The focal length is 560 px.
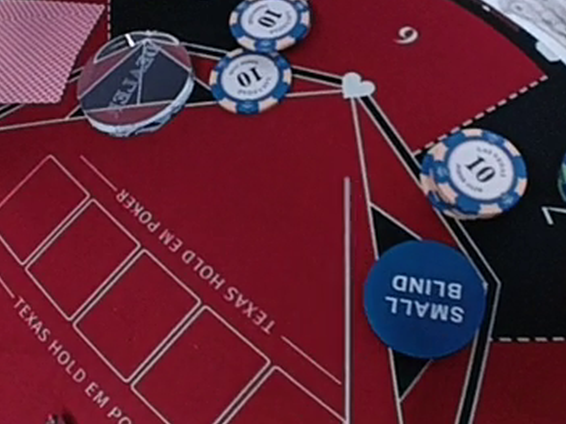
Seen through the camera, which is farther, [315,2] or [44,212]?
[315,2]

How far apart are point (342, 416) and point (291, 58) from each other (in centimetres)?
17.1

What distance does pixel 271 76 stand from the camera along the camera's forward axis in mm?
263

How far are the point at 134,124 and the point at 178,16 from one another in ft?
0.256

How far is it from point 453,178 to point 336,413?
0.104 metres

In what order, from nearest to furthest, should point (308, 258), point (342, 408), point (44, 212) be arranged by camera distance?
1. point (342, 408)
2. point (308, 258)
3. point (44, 212)

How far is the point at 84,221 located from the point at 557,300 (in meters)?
0.207

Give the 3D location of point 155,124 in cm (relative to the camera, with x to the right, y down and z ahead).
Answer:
(-6.1, -4.0, 25.7)

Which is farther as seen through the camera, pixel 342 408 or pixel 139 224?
pixel 139 224

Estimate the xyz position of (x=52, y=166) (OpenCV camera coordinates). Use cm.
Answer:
(-11.3, -2.1, 25.7)

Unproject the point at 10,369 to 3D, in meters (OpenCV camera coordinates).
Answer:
(-0.118, 0.068, 0.215)

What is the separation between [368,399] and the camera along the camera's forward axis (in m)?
0.200

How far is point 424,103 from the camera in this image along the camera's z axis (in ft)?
0.832

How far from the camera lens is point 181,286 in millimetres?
226

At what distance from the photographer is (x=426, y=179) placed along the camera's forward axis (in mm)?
233

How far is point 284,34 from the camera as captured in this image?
262 mm

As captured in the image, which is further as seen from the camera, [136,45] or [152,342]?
[136,45]

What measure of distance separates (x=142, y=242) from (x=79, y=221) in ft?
0.111

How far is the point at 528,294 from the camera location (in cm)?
21.1

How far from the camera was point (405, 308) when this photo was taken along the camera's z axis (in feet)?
0.689

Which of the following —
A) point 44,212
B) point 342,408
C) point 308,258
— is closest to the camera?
point 342,408

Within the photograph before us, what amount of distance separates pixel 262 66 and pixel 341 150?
0.197 feet

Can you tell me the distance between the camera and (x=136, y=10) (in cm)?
29.6
